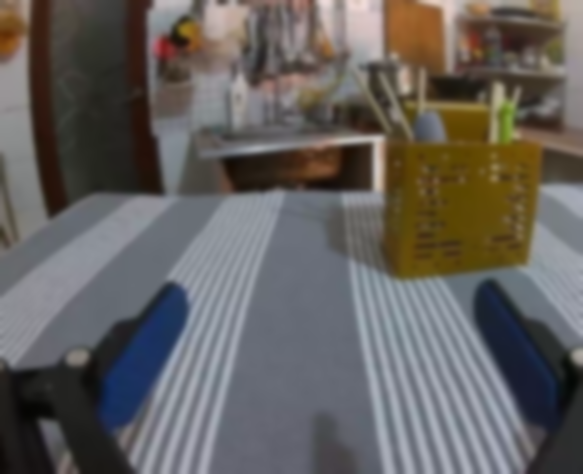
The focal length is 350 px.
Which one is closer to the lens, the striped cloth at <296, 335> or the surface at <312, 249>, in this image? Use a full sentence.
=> In the depth comparison of the striped cloth at <296, 335> and the surface at <312, 249>, the closer one is the striped cloth at <296, 335>.
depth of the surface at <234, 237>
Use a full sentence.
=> The distance between the lens and the surface at <234, 237> is 41.7 cm.
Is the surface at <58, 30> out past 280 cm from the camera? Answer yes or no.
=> No.
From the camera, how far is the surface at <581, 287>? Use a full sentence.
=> The distance from the camera to the surface at <581, 287> is 24.8 cm.
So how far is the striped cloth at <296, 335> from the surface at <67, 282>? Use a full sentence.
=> A straight line from the striped cloth at <296, 335> to the surface at <67, 282> would be 24.8 cm long.
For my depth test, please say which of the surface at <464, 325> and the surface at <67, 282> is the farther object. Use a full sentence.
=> Between the surface at <464, 325> and the surface at <67, 282>, the one lying at greater depth is the surface at <67, 282>.
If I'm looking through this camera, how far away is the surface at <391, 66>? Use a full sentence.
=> In this image, the depth of the surface at <391, 66> is roughly 129.9 cm.
